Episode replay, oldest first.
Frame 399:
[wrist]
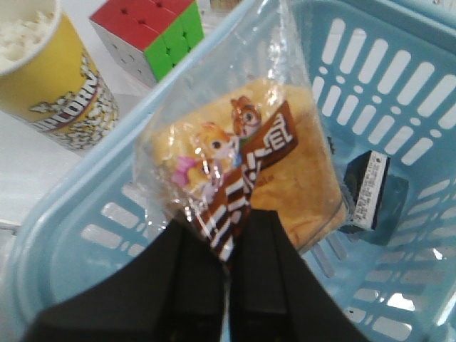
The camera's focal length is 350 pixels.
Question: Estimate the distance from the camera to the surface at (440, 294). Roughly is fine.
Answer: 195 millimeters.

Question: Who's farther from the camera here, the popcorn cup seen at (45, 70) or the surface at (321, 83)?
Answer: The surface at (321, 83).

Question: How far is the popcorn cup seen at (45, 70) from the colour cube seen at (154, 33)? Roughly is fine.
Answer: 128 millimeters.

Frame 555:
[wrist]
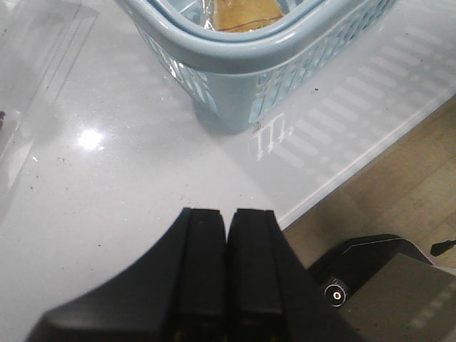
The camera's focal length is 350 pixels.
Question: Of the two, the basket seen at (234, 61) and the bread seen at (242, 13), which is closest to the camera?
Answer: The basket.

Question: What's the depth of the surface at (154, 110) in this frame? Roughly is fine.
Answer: 377 millimeters.

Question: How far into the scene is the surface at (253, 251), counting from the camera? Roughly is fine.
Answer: 89 millimeters.

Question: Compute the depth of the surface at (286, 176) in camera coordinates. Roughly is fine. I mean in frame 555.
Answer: 348 millimeters.

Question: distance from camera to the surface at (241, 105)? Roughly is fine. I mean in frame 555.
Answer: 287 millimeters.

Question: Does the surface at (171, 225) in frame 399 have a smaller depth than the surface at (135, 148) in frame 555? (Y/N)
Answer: Y.

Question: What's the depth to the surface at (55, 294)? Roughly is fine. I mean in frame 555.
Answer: 318 millimeters.

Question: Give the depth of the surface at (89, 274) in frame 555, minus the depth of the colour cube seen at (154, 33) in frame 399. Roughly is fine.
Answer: -58 millimeters.

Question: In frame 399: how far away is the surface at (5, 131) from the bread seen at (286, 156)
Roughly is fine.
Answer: 461 millimeters.

